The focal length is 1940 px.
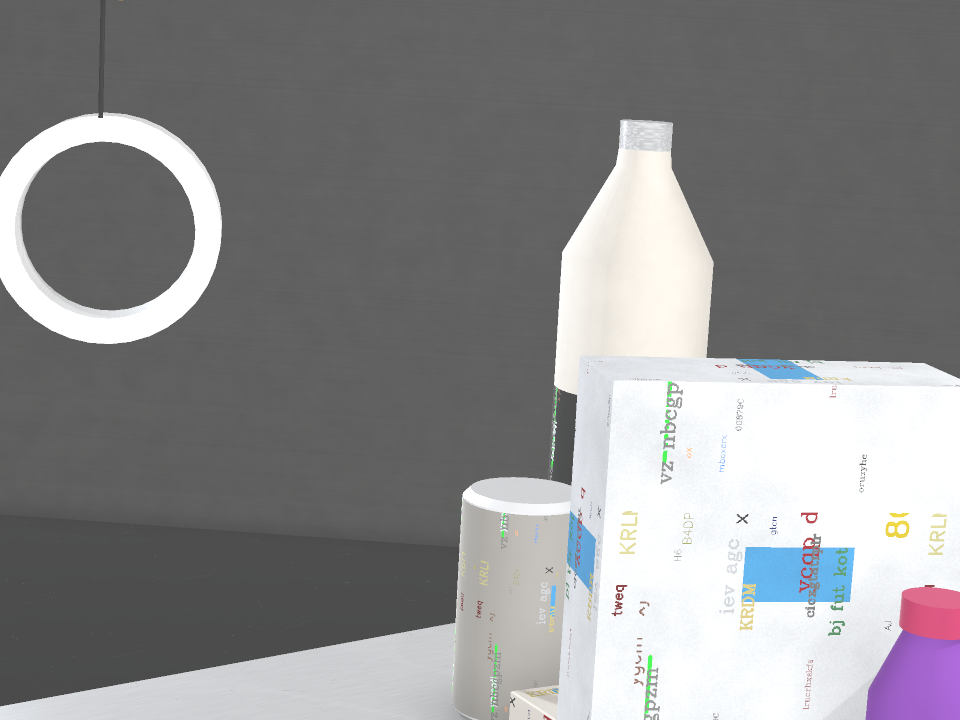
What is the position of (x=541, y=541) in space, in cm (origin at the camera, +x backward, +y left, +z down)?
(-98.8, -3.1, 9.2)

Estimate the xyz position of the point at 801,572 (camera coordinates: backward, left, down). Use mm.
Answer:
(-833, -138, 91)

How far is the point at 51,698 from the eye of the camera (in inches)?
40.16

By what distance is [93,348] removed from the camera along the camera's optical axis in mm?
4077

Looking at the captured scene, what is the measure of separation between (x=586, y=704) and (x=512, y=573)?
0.532 feet

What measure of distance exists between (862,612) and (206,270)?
12.60 inches

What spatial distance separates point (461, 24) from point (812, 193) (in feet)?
2.577

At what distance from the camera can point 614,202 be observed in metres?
1.102

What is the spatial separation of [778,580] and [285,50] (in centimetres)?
323.8

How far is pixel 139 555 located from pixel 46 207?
75.4 cm

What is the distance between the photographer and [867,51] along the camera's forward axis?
3.861 meters

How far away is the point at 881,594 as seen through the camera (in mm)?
842

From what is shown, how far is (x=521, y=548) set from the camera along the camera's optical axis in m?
0.988

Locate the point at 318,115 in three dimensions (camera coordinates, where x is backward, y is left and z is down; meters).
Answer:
(-3.962, 0.330, -0.499)

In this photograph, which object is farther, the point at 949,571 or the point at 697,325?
the point at 697,325

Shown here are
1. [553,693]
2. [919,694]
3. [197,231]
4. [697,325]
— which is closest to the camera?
[919,694]

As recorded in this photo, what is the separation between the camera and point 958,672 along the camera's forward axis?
781 mm

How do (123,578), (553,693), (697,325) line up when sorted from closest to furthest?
1. (553,693)
2. (697,325)
3. (123,578)

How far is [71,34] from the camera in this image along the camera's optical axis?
3.971 meters

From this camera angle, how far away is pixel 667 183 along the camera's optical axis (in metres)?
1.105

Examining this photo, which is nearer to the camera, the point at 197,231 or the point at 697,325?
the point at 197,231

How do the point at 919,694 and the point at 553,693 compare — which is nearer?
the point at 919,694

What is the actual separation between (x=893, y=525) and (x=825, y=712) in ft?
0.287
